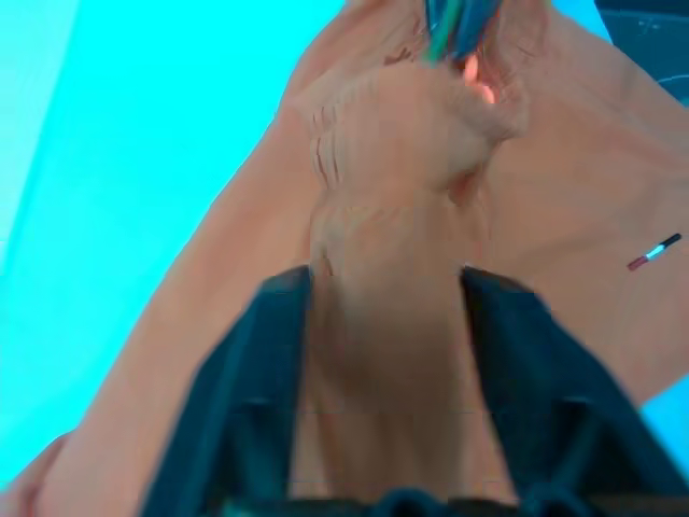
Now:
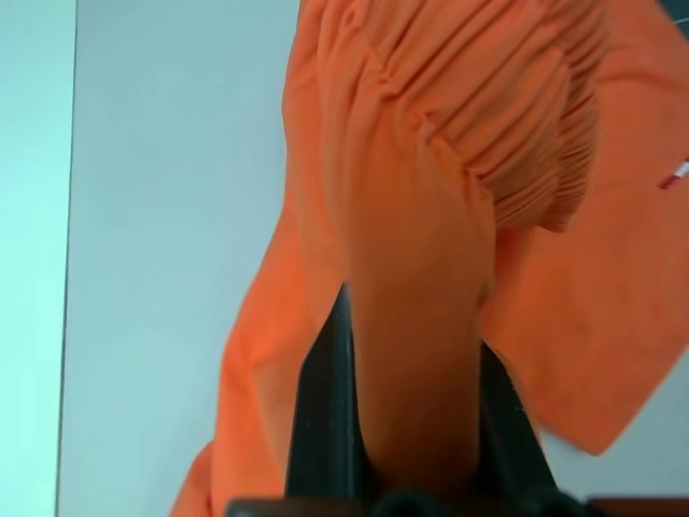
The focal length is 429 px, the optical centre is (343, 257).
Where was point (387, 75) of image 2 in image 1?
moved
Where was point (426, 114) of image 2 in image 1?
moved
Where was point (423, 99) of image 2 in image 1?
moved
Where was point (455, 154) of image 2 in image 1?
moved
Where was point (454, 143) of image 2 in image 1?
moved
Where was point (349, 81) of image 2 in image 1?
moved
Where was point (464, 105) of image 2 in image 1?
moved
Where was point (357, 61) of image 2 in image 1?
moved
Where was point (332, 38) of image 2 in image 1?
moved
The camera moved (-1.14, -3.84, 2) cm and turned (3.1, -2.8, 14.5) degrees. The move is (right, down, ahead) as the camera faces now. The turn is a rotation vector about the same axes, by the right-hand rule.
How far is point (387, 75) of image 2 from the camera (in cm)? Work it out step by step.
Match in image 1: it moved, so can't triangulate
Depth by eye ≈ 6.0 cm
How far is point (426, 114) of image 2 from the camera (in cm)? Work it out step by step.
Match in image 1: it moved, so can't triangulate
Depth by eye ≈ 6.0 cm
